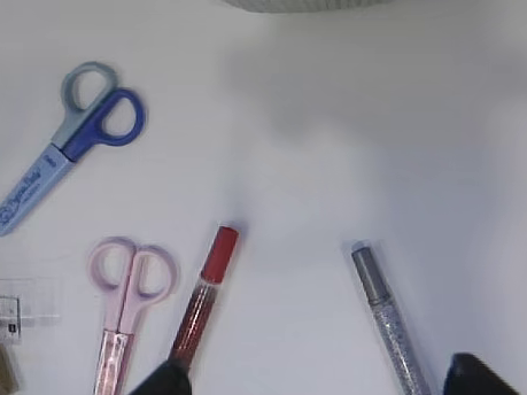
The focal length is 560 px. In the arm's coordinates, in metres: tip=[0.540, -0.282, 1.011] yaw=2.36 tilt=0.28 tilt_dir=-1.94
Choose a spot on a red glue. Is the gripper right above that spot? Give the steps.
Red glue: pixel (203, 299)
Where the gripper would land: (348, 235)
Gap right in the picture ~ -0.085 m
Gap up in the picture ~ -0.038 m
Picture right, in the arm's axes = (cos(yaw), sin(yaw)) = (cos(2.36), sin(2.36)) = (-0.710, 0.704)
Picture up, in the arm's axes = (-sin(yaw), cos(yaw)) = (-0.704, -0.710)
Move = gap right * picture right + gap up * picture up = -0.085 * (-0.710, 0.704) + (-0.038) * (-0.704, -0.710) = (0.087, -0.033) m
New position = tip + move = (0.540, -0.282) + (0.087, -0.033) = (0.627, -0.315) m
Distance to move = sqrt(0.087**2 + (-0.033)**2) = 0.093 m
Lined up (within 0.02 m)? 0.093 >= 0.02, so no
